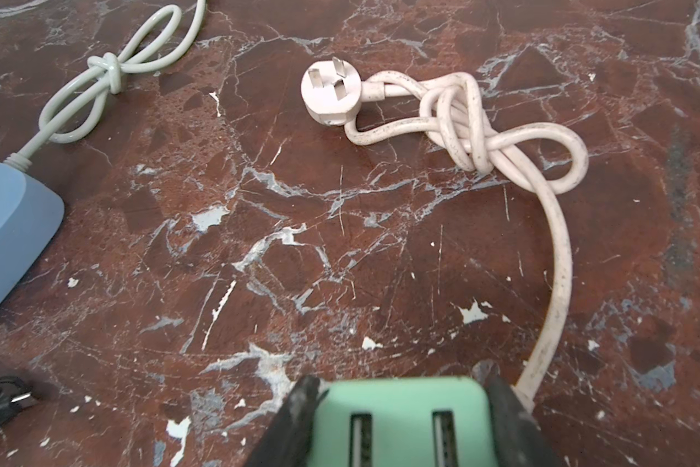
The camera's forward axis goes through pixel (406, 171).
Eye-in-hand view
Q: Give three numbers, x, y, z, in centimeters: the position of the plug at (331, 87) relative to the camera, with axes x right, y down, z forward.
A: (-3.9, -5.2, 22.3)
